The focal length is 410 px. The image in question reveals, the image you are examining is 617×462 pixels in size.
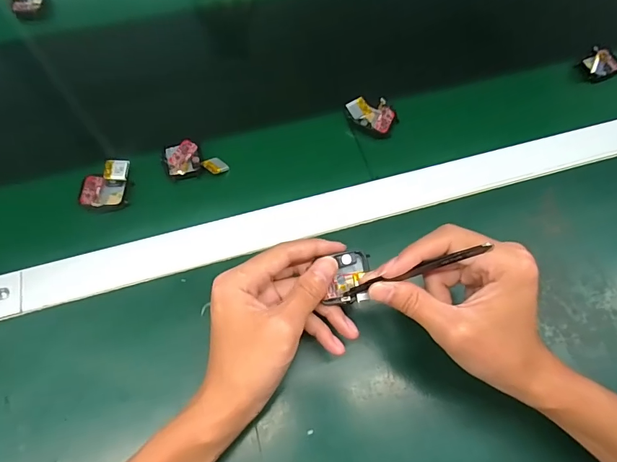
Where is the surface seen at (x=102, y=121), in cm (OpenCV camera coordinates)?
(-40.7, -21.7, 81.7)

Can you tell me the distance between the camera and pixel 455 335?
250 millimetres

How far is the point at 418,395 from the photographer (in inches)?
12.88

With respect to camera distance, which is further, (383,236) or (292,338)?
(383,236)

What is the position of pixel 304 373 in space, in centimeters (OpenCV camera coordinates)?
(-0.4, 12.0, 34.2)

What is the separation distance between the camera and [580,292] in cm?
36.3

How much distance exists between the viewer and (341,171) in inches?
16.67

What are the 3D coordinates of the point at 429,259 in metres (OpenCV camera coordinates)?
(0.079, 0.018, 0.264)

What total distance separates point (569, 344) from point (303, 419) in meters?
0.232

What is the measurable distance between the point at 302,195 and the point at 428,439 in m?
0.246

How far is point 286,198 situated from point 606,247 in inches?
12.38

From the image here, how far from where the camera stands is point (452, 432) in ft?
1.046

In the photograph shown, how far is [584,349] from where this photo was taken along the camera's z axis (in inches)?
13.36

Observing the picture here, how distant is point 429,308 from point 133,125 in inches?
30.98

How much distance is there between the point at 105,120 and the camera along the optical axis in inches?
32.23

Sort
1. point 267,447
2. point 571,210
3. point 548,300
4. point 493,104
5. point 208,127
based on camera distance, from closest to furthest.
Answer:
point 267,447 < point 548,300 < point 571,210 < point 493,104 < point 208,127

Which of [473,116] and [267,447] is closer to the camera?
[267,447]

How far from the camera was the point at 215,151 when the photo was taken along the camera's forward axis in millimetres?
425

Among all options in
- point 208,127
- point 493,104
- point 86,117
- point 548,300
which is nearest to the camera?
point 548,300

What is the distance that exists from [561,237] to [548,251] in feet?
0.079

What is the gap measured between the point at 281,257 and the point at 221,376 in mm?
88

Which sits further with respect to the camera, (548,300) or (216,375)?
(548,300)

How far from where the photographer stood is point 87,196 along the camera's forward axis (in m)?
0.389
